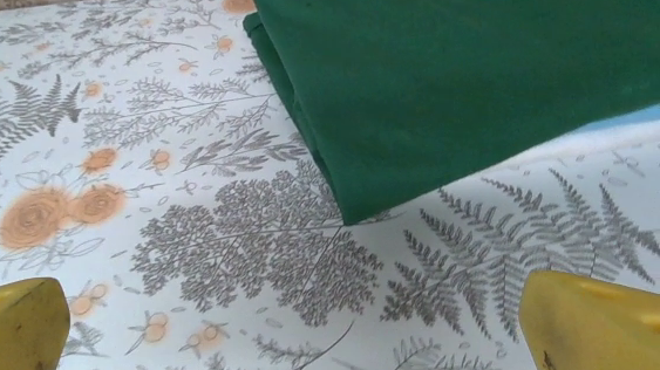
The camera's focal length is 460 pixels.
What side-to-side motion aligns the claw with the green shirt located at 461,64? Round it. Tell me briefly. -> Should be 11 cm right.
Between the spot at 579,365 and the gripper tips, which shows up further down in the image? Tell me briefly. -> The spot at 579,365 is further down in the image.
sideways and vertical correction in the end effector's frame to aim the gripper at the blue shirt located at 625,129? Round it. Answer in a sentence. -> The gripper should go 22 cm right and 6 cm down.
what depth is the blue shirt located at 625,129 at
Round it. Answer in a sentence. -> That's 29 cm.
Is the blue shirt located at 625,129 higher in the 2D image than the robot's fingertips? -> Yes.
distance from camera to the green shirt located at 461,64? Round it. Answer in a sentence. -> It's 28 cm away.
